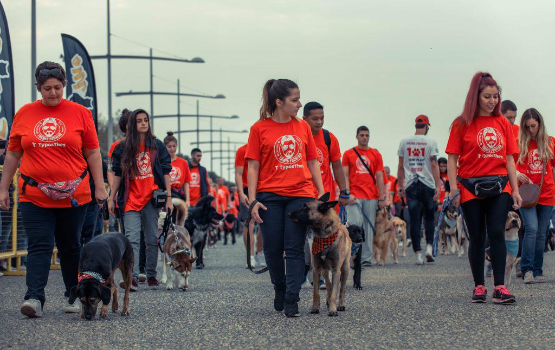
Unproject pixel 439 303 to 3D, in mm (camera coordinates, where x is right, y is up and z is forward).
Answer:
(1527, -1211, 7867)

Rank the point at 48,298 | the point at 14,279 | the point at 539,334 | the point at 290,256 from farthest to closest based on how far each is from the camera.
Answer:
the point at 14,279
the point at 48,298
the point at 290,256
the point at 539,334

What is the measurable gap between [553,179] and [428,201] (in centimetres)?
378

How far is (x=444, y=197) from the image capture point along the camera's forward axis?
19.1 metres

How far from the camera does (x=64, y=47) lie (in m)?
17.2

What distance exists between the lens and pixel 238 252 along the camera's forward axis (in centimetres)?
2041

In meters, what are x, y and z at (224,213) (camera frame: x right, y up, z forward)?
(-1.72, -1.23, 26.91)

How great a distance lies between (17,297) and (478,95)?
5229 mm

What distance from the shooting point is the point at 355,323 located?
6.54 metres

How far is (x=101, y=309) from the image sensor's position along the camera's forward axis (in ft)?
23.4

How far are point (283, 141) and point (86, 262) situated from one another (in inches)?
75.7

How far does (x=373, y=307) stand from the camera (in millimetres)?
7652

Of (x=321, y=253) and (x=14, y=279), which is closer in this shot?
(x=321, y=253)

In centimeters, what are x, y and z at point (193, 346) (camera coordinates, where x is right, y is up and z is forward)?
(-56, -113, 553)

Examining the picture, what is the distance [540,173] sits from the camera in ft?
32.8

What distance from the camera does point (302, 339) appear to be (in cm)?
573

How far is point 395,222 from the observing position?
667 inches

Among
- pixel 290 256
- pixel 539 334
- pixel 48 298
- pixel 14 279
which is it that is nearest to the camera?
pixel 539 334

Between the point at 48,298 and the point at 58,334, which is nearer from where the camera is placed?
the point at 58,334

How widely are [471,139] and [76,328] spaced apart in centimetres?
400

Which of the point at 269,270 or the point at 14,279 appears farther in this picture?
the point at 14,279

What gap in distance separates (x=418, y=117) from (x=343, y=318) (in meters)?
7.52

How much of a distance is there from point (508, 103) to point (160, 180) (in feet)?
14.7
